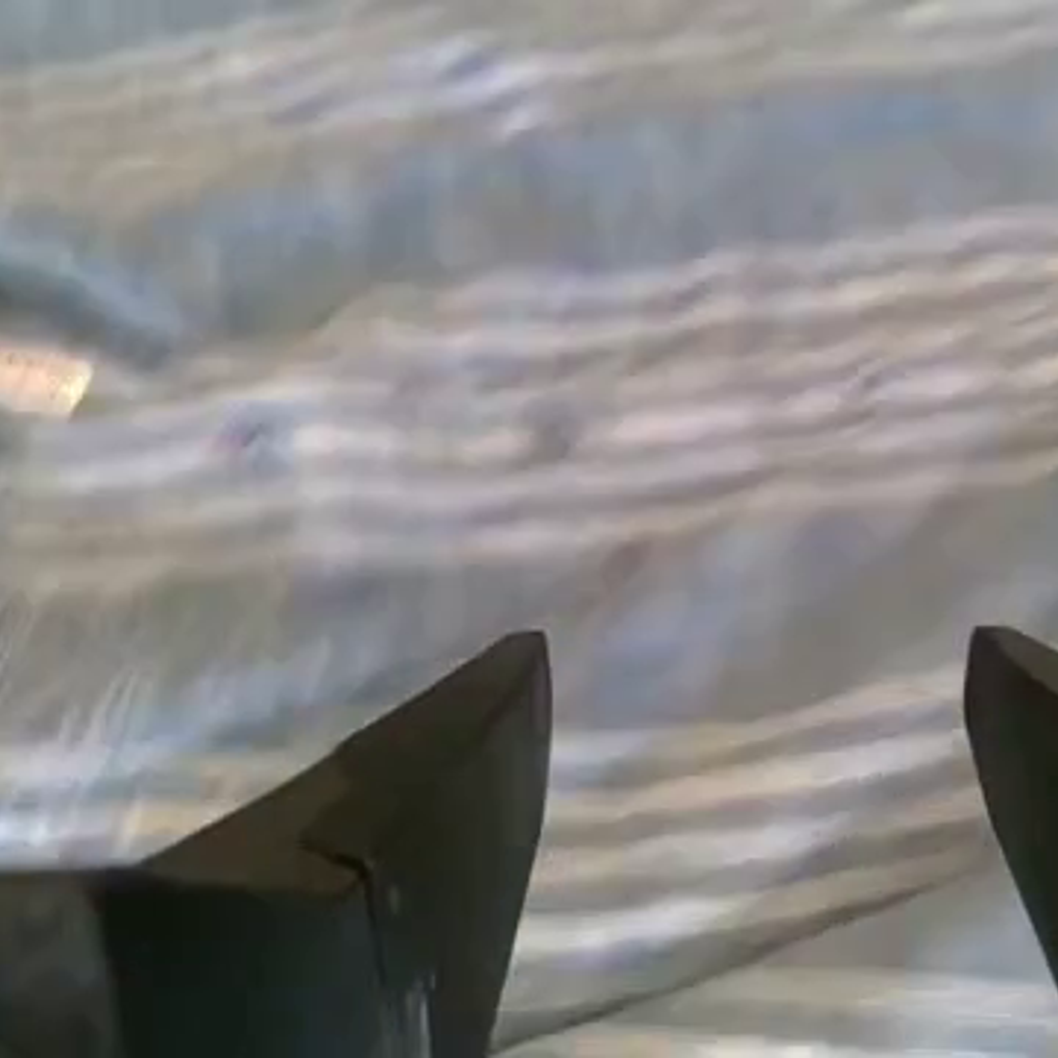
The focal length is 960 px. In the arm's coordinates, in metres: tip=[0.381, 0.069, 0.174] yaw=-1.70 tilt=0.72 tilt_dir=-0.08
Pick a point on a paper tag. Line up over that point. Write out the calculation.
Paper tag: at (27, 380)
Spot straight below the gripper: (737, 806)
Offset right in the picture ≈ -0.222 m
Offset up in the picture ≈ 0.128 m
Picture right, in the arm's axes = (cos(yaw), sin(yaw)) = (cos(-1.70), sin(-1.70)) = (-0.129, -0.992)
Picture up, in the arm's axes = (-sin(yaw), cos(yaw)) = (0.992, -0.129)
Move = offset right * picture right + offset up * picture up = -0.222 * (-0.129, -0.992) + 0.128 * (0.992, -0.129) = (0.156, 0.204) m
Target = tip + move = (0.381, 0.069) + (0.156, 0.204) = (0.537, 0.273) m
Distance to move = sqrt(0.156^2 + 0.204^2) = 0.257 m
Lined up already (within 0.02 m)? 0.257 >= 0.02, so no
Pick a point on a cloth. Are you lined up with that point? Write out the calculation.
Cloth: at (498, 216)
Spot straight below the gripper: (737, 806)
Offset right in the picture ≈ -0.077 m
Offset up in the picture ≈ 0.192 m
Picture right, in the arm's axes = (cos(yaw), sin(yaw)) = (cos(-1.70), sin(-1.70)) = (-0.129, -0.992)
Picture up, in the arm's axes = (-sin(yaw), cos(yaw)) = (0.992, -0.129)
Move = offset right * picture right + offset up * picture up = -0.077 * (-0.129, -0.992) + 0.192 * (0.992, -0.129) = (0.200, 0.052) m
Target = tip + move = (0.381, 0.069) + (0.200, 0.052) = (0.581, 0.121) m
Distance to move = sqrt(0.200^2 + 0.052^2) = 0.207 m
Lined up (within 0.02 m)? 0.207 >= 0.02, so no
